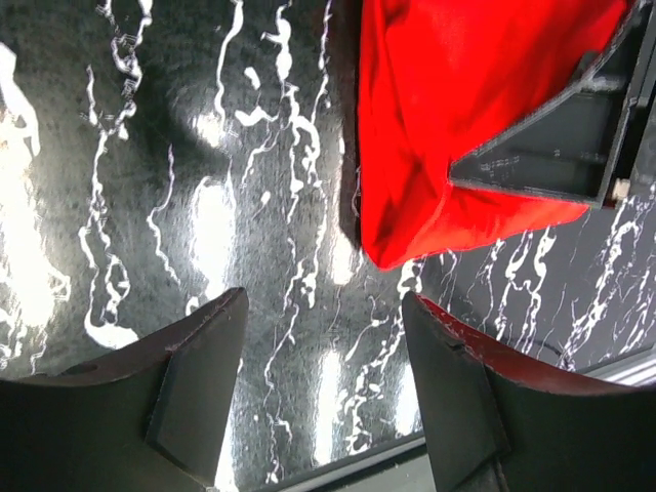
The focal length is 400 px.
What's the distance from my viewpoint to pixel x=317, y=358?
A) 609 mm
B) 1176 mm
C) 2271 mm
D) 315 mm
D
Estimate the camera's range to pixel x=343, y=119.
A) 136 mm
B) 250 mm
B
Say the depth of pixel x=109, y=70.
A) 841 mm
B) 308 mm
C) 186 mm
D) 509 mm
C
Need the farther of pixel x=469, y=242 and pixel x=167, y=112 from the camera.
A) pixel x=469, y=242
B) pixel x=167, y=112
A
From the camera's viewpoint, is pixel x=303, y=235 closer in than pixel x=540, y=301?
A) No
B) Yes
B
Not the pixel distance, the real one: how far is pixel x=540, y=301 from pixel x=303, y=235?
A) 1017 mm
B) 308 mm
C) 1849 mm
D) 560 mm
B
